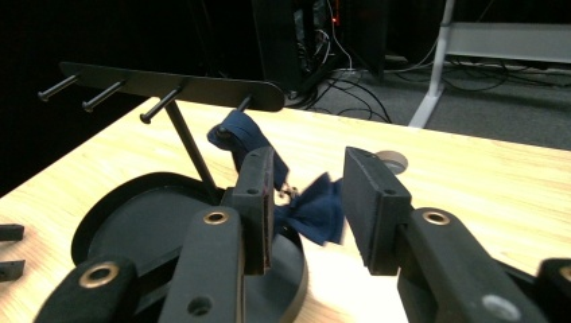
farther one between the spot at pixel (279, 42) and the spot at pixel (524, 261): The spot at pixel (279, 42).
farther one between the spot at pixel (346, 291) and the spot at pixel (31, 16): The spot at pixel (31, 16).
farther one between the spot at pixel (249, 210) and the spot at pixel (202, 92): The spot at pixel (202, 92).
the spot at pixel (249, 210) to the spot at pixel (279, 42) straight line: 1.561 m.
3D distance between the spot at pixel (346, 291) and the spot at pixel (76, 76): 0.330 m.
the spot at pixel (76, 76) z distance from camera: 0.282 m.
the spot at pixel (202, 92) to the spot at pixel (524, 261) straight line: 0.317 m.
